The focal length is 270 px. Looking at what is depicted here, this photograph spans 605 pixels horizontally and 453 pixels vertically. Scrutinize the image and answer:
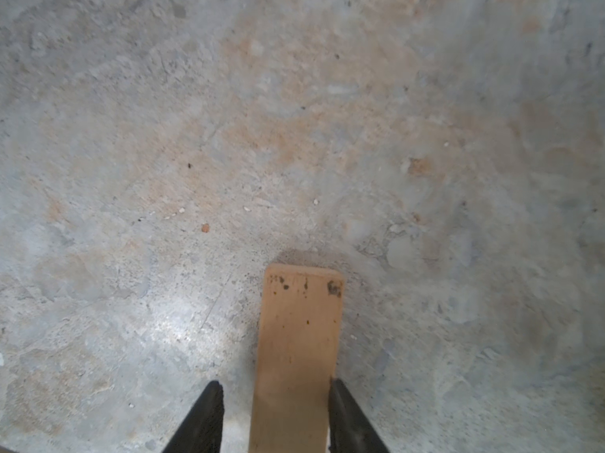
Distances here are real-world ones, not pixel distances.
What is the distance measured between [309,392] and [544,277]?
0.099 m

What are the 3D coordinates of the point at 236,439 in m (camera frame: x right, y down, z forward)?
(-0.030, 0.088, 0.111)

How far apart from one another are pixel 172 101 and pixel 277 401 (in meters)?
0.117

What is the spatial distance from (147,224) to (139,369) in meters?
0.061

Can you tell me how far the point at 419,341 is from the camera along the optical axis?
0.112 meters

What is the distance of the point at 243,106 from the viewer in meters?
0.108

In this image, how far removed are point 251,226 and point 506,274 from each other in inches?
4.00

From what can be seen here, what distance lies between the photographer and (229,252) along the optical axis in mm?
109

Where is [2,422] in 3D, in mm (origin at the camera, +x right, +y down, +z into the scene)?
(-145, 88, 106)

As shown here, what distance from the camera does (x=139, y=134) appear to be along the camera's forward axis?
106 millimetres

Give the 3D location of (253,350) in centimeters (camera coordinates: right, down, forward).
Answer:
(-2.2, 5.0, 11.0)

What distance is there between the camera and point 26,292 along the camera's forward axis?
0.106 meters

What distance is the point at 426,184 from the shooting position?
4.36 inches

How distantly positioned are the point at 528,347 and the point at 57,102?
21.6cm

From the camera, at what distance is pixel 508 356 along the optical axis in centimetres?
11.4

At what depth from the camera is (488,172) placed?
111mm

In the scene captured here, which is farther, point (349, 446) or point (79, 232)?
point (79, 232)

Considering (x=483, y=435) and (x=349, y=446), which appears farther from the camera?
(x=483, y=435)

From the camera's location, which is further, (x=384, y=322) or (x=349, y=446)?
(x=384, y=322)

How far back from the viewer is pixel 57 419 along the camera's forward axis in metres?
0.107

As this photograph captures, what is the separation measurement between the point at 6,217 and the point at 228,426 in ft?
0.439
